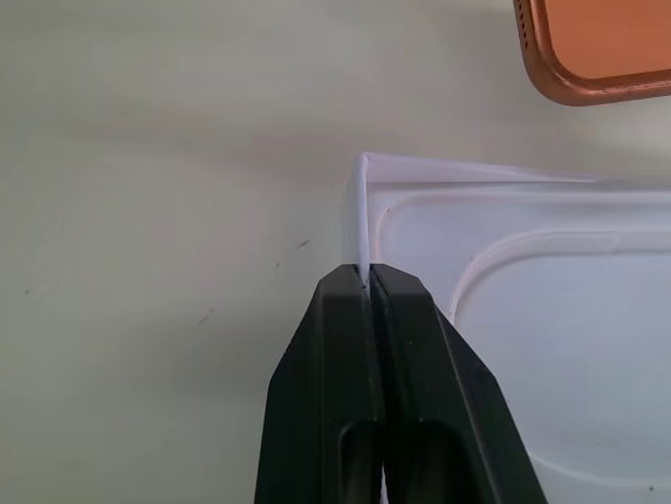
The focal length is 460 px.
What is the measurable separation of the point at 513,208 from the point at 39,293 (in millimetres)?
121

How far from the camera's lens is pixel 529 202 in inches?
4.74

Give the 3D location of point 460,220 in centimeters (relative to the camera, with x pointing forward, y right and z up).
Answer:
(11.7, 3.1, 0.8)

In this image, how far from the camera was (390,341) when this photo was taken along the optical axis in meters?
0.07

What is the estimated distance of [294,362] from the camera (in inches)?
2.62

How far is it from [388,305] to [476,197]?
5.7 centimetres

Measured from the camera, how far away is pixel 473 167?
124 millimetres

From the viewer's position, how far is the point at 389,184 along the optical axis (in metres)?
0.12

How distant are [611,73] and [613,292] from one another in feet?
0.17

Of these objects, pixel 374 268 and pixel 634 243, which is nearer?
pixel 374 268

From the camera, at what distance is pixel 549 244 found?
0.12 meters

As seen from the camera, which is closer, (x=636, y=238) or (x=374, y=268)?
(x=374, y=268)

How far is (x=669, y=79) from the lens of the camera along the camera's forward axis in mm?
107

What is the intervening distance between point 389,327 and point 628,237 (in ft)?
0.29

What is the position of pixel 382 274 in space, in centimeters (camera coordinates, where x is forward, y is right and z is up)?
(8.6, 0.9, -0.4)

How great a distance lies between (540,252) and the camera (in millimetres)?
118

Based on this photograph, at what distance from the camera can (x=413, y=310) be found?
0.241 ft

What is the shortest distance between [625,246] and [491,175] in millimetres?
40

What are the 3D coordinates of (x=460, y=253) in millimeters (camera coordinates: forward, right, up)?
(115, 31, 0)
